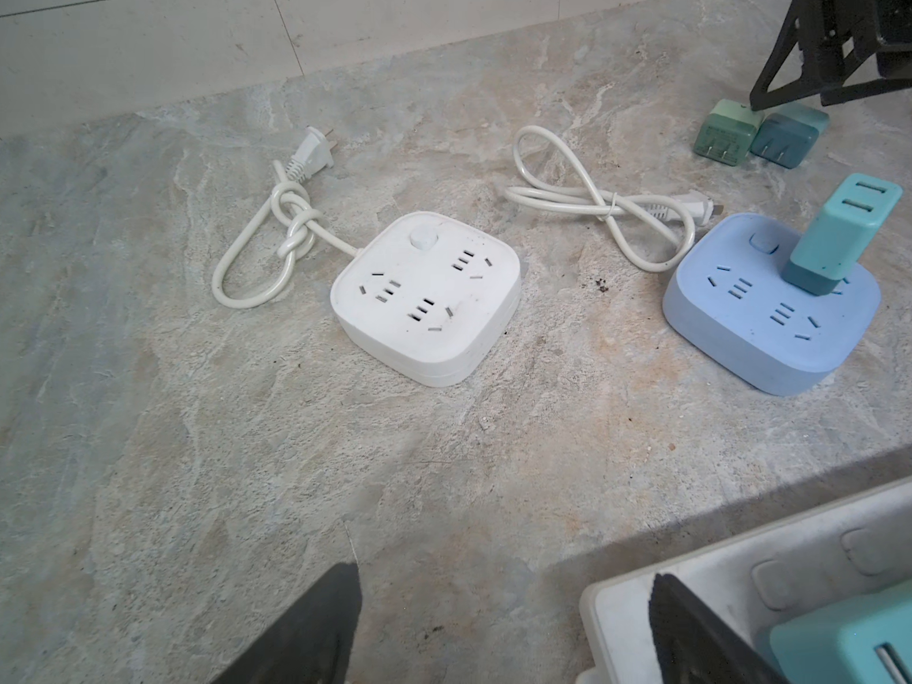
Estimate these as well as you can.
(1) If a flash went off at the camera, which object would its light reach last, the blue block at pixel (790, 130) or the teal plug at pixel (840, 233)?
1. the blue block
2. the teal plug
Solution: 1
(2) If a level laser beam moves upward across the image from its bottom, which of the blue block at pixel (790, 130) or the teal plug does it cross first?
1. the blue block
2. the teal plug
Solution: 2
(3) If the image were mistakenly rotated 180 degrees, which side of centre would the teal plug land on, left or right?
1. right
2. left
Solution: 2
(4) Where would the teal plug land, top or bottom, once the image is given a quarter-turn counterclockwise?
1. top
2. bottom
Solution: 1
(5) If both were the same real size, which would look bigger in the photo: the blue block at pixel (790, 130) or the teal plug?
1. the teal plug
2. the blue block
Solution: 1
